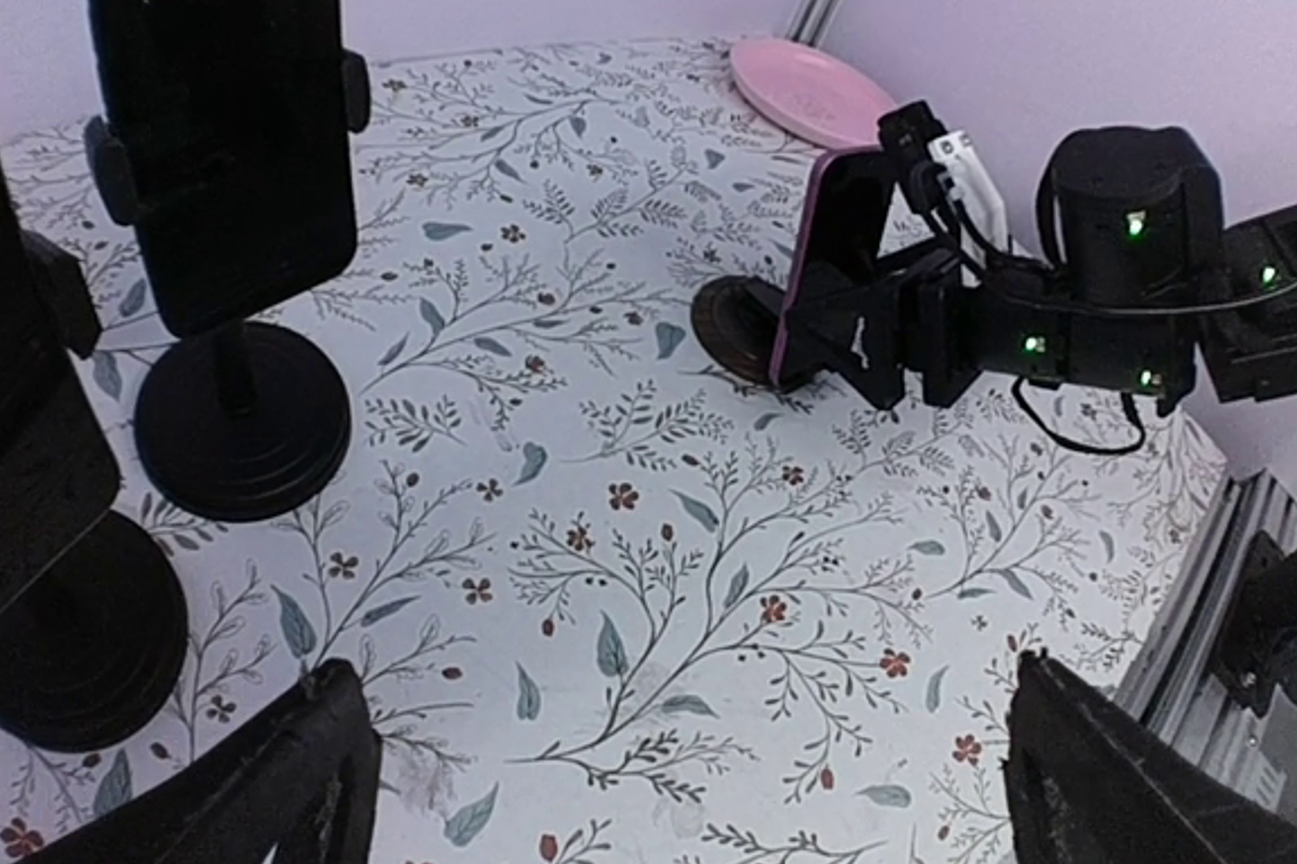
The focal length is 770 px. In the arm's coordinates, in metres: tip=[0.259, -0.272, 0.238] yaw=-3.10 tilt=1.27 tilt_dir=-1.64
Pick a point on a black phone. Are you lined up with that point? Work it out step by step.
Black phone: at (217, 53)
Spot straight below the gripper: (486, 857)
Error right in the picture: about -0.129 m
Error up in the picture: about 0.136 m
Picture right, in the arm's axes = (cos(yaw), sin(yaw)) = (cos(-3.10), sin(-3.10)) = (-0.999, -0.042)
Picture up, in the arm's axes = (-sin(yaw), cos(yaw)) = (0.042, -0.999)
Move = error right * picture right + error up * picture up = -0.129 * (-0.999, -0.042) + 0.136 * (0.042, -0.999) = (0.135, -0.130) m
New position = tip + move = (0.259, -0.272) + (0.135, -0.130) = (0.394, -0.402) m
Length of the move = sqrt(0.135^2 + (-0.130)^2) = 0.187 m
Lined up (within 0.02 m)? 0.187 >= 0.02, so no
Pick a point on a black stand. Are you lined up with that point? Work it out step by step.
Black stand: at (240, 425)
Spot straight below the gripper: (486, 857)
Error right in the picture: about -0.147 m
Error up in the picture: about 0.163 m
Picture right, in the arm's axes = (cos(yaw), sin(yaw)) = (cos(-3.10), sin(-3.10)) = (-0.999, -0.042)
Picture up, in the arm's axes = (-sin(yaw), cos(yaw)) = (0.042, -0.999)
Move = error right * picture right + error up * picture up = -0.147 * (-0.999, -0.042) + 0.163 * (0.042, -0.999) = (0.154, -0.157) m
New position = tip + move = (0.259, -0.272) + (0.154, -0.157) = (0.413, -0.429) m
Length of the move = sqrt(0.154^2 + (-0.157)^2) = 0.220 m
Lined up (within 0.02 m)? 0.220 >= 0.02, so no
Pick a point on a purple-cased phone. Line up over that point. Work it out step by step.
Purple-cased phone: at (837, 256)
Spot straight below the gripper: (486, 857)
Error right in the picture: about 0.132 m
Error up in the picture: about 0.300 m
Picture right, in the arm's axes = (cos(yaw), sin(yaw)) = (cos(-3.10), sin(-3.10)) = (-0.999, -0.042)
Picture up, in the arm's axes = (-sin(yaw), cos(yaw)) = (0.042, -0.999)
Move = error right * picture right + error up * picture up = 0.132 * (-0.999, -0.042) + 0.300 * (0.042, -0.999) = (-0.119, -0.305) m
New position = tip + move = (0.259, -0.272) + (-0.119, -0.305) = (0.140, -0.577) m
Length of the move = sqrt((-0.119)^2 + (-0.305)^2) = 0.327 m
Lined up before moving (within 0.02 m)? 0.327 >= 0.02, so no
